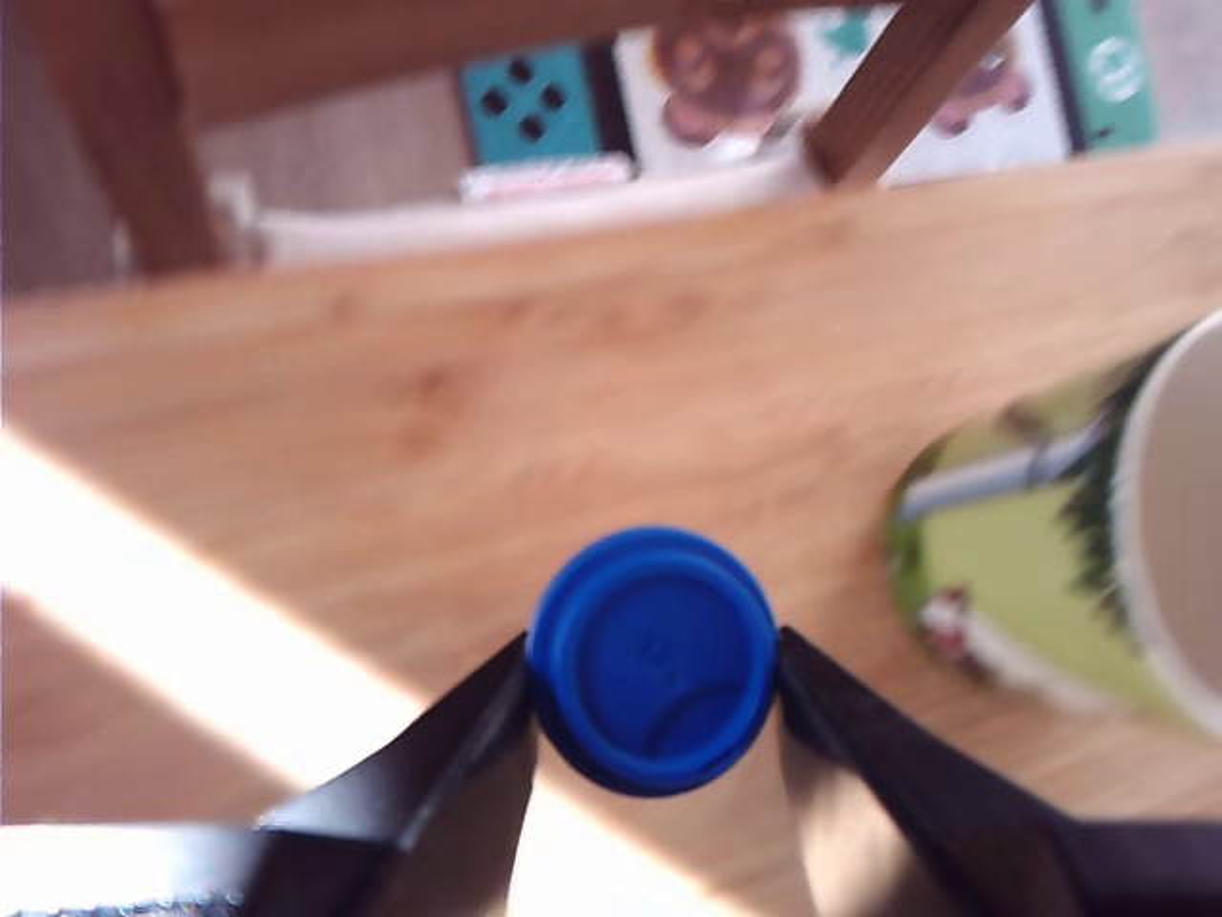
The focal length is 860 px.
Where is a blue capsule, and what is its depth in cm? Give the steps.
Position in the image: (652, 660)
Edge pixels: (651, 528), (651, 795)
Size in the image = 795 − 528 = 267 px
Actual size ≈ 3.4 cm
Depth = focal length × actual size / size in the image = 860 × 3.4 / 267 = 11.0 cm
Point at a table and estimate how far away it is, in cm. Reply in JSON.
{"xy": [573, 402], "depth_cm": 20.6}
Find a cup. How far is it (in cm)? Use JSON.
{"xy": [1079, 564], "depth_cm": 16.0}
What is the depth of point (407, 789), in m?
0.09
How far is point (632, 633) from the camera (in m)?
0.11
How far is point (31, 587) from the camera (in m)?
0.17
